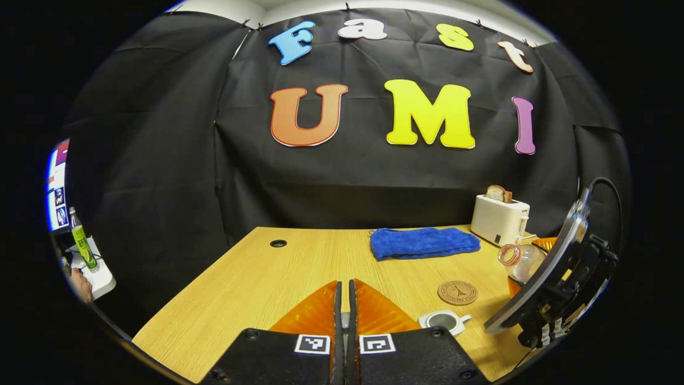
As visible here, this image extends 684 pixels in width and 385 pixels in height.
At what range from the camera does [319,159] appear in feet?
2.241

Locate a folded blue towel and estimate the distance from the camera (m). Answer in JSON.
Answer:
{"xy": [423, 242], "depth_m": 0.499}

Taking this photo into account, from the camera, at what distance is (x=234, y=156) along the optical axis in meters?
0.707

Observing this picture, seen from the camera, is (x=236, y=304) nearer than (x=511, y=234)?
Yes

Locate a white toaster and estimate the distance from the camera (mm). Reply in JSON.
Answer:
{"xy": [500, 219], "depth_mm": 463}

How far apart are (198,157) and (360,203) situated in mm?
667

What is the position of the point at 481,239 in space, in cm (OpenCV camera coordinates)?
(48.2, 18.0, 53.6)

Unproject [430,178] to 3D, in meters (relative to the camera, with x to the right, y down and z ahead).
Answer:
(0.311, -0.057, 0.640)

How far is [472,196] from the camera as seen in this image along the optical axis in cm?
63.0

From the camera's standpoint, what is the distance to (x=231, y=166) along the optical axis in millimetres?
719

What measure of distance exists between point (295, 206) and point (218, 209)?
1.116 ft

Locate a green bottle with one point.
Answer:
(82,244)

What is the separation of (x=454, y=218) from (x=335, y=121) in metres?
0.611

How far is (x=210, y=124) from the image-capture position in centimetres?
64.6

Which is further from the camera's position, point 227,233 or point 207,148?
point 227,233

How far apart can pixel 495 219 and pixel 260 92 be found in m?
1.043

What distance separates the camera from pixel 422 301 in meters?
0.295

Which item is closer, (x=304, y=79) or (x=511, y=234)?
(x=511, y=234)

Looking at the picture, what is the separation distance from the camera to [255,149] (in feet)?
2.254

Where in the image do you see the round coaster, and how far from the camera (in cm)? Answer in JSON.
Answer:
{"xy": [457, 293], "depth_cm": 29.4}

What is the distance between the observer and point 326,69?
66.8 cm
